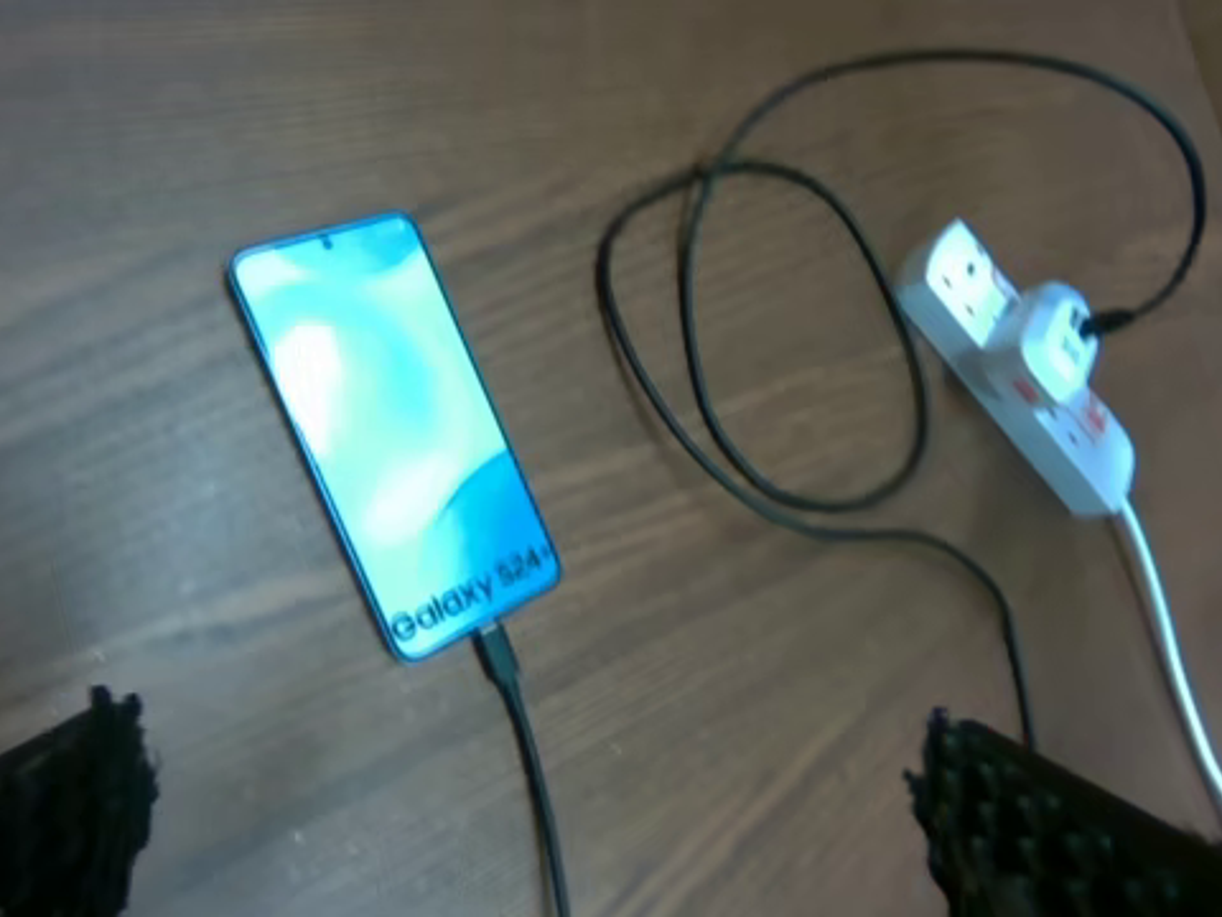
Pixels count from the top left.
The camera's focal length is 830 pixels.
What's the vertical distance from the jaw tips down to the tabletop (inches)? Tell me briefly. The drop is 8.2 inches.
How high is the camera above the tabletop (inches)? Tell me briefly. The camera is at 11.7 inches.
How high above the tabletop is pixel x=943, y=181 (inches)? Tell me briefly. Its height is 0.0 inches.
